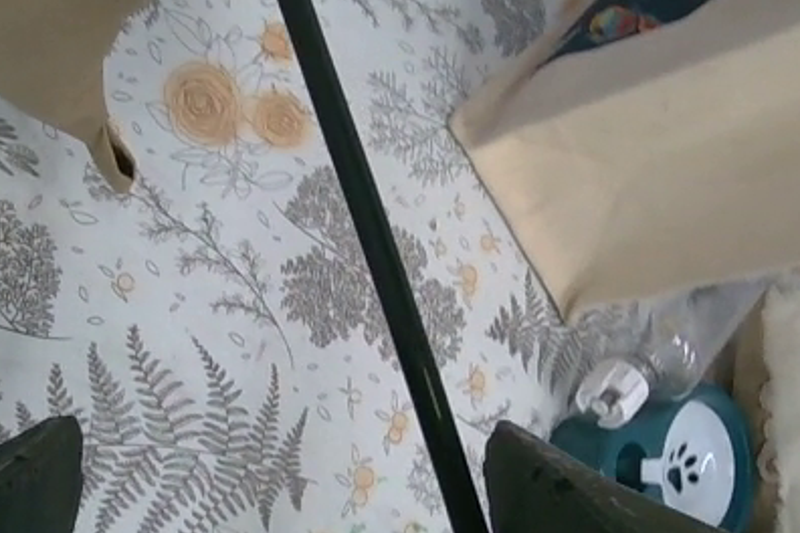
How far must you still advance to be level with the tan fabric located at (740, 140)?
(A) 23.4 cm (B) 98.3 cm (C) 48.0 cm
(A) 23.4 cm
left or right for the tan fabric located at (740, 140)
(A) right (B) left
(A) right
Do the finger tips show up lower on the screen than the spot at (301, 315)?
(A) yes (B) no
(A) yes
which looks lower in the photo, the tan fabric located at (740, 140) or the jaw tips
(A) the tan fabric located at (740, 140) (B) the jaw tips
(B) the jaw tips
